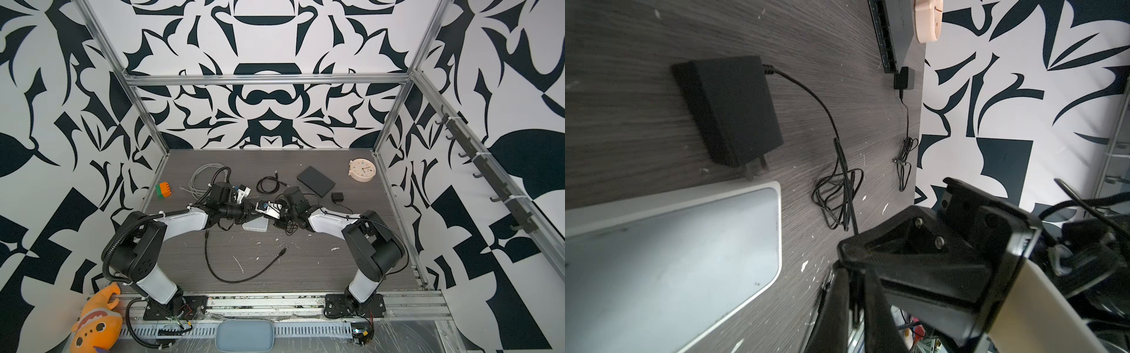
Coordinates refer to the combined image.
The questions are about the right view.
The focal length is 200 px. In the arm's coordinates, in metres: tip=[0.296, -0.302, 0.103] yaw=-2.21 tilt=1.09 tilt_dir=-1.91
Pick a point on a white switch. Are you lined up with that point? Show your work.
White switch: at (672, 260)
Spot straight below the gripper: (759, 244)
Offset right in the picture ≈ -0.041 m
Offset up in the picture ≈ 0.015 m (measured parallel to the ground, though from here the point appears below the landing spot)
Picture right, in the arm's axes = (cos(yaw), sin(yaw)) = (cos(-2.21), sin(-2.21)) = (-0.597, -0.803)
Picture up, in the arm's axes = (-sin(yaw), cos(yaw)) = (0.803, -0.597)
Move = offset right · picture right + offset up · picture up = -0.041 · (-0.597, -0.803) + 0.015 · (0.803, -0.597) = (0.037, 0.024) m
Goal = tip + move = (0.296, -0.302) + (0.037, 0.024) = (0.333, -0.278) m
Length of the move = √(0.037² + 0.024²) = 0.044 m
Lined up (within 0.02 m)? 0.044 ≥ 0.02, so no
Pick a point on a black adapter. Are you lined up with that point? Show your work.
Black adapter: at (730, 107)
Spot straight below the gripper: (759, 244)
Offset right in the picture ≈ -0.012 m
Offset up in the picture ≈ 0.078 m
Picture right, in the arm's axes = (cos(yaw), sin(yaw)) = (cos(-2.21), sin(-2.21)) = (-0.597, -0.803)
Picture up, in the arm's axes = (-sin(yaw), cos(yaw)) = (0.803, -0.597)
Move = offset right · picture right + offset up · picture up = -0.012 · (-0.597, -0.803) + 0.078 · (0.803, -0.597) = (0.070, -0.037) m
Goal = tip + move = (0.296, -0.302) + (0.070, -0.037) = (0.366, -0.339) m
Length of the move = √(0.070² + (-0.037)²) = 0.079 m
Lined up (within 0.02 m)? 0.079 ≥ 0.02, so no
